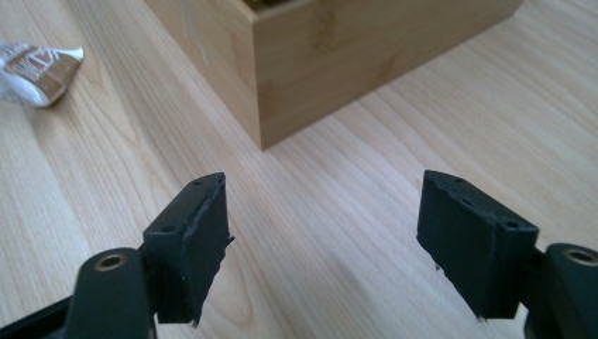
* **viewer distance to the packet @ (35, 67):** 15.8 cm.
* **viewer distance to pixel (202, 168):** 15.2 cm.
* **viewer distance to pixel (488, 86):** 19.3 cm.
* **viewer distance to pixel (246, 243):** 13.5 cm.
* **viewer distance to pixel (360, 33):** 13.4 cm.
